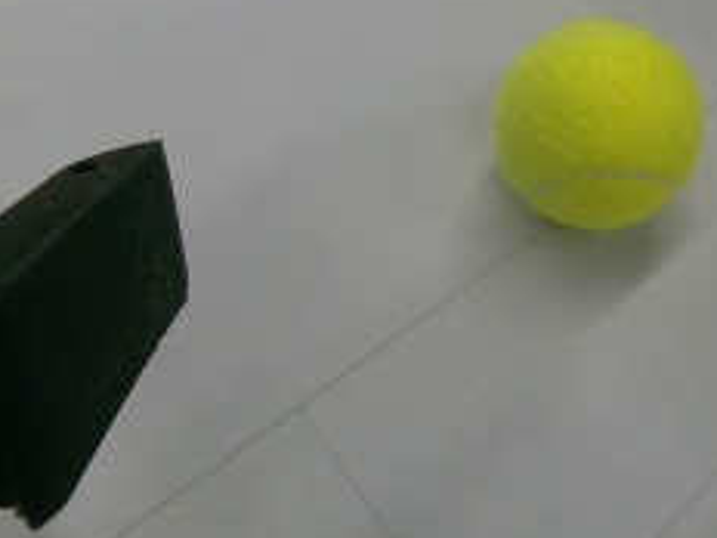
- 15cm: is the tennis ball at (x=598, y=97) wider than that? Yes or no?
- no
